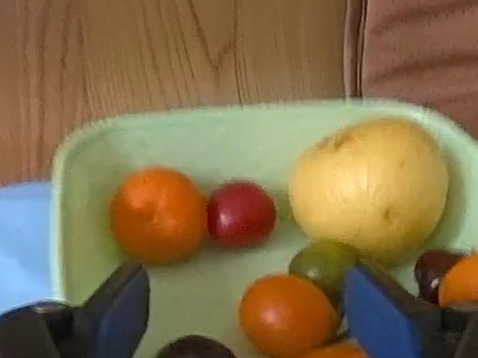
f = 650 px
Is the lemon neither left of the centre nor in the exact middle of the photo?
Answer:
yes
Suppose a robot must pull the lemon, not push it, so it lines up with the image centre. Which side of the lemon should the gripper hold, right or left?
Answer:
left
